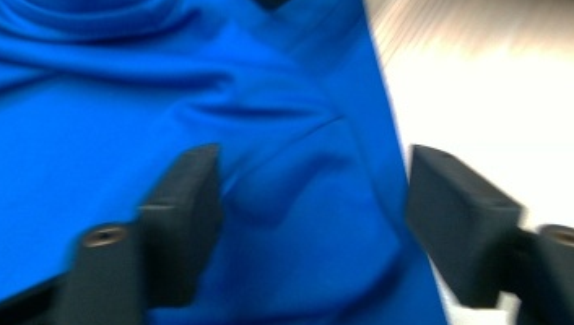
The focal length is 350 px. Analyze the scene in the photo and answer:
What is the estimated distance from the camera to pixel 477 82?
5.70 inches

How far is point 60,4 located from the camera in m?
0.126

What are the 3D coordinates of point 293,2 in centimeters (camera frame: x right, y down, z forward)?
(0.3, -7.2, 15.6)

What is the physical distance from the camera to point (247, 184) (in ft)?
0.336

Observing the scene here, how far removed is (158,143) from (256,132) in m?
0.033

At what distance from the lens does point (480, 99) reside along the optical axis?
0.465ft

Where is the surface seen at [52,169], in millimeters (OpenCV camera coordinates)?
(-82, 3, 123)

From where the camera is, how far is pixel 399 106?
0.139 m

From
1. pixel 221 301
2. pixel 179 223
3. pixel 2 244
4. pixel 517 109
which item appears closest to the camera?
pixel 179 223

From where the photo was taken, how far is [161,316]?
0.297ft

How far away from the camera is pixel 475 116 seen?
0.139m

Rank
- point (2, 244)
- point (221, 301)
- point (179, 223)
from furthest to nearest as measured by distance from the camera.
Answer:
point (2, 244) → point (221, 301) → point (179, 223)

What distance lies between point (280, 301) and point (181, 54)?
10.1 centimetres

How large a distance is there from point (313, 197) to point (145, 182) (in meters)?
0.050

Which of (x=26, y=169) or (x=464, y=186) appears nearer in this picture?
(x=464, y=186)

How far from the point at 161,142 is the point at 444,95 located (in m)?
0.110

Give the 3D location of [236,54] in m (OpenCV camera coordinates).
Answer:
(-0.021, -0.045, 0.145)

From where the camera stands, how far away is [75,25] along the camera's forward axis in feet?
0.428

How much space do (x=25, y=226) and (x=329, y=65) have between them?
125mm

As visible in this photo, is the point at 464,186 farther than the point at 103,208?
No

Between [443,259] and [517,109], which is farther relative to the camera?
[517,109]

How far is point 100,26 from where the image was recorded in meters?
0.133

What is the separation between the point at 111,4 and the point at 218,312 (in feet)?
0.383
